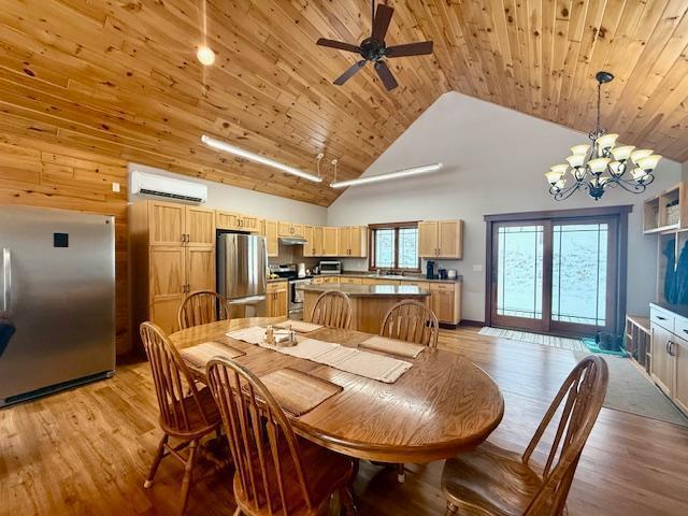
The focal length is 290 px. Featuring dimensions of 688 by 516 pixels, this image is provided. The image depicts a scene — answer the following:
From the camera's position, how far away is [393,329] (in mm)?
2471

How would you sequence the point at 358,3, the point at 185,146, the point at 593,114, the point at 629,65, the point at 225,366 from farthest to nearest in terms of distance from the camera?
the point at 185,146
the point at 593,114
the point at 358,3
the point at 629,65
the point at 225,366

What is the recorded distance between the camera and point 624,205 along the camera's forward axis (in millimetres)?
4449

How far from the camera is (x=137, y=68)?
9.62 feet

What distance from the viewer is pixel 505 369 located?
354cm

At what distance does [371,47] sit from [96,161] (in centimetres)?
378

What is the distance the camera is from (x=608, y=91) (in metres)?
2.88

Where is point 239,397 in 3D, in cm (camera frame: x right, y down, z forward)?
(-39, 52, 108)

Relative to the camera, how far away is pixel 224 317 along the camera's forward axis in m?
3.68

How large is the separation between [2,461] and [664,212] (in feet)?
22.4

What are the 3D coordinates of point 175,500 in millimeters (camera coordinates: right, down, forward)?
(-966, 1392, 1667)

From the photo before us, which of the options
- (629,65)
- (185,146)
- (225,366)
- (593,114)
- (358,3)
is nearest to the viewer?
(225,366)

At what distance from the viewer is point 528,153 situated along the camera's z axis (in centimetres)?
512

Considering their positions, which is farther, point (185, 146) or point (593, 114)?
point (185, 146)

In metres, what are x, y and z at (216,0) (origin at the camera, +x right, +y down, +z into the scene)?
(-1.12, -2.26, 2.55)

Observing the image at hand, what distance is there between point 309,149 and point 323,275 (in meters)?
2.94

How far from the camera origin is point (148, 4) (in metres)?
2.44

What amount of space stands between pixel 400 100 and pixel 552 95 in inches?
85.0

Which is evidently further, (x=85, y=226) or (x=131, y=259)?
(x=131, y=259)

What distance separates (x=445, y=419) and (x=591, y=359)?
69 cm

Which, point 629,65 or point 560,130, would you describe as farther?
point 560,130

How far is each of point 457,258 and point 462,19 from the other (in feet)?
12.8

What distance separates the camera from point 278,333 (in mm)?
2094
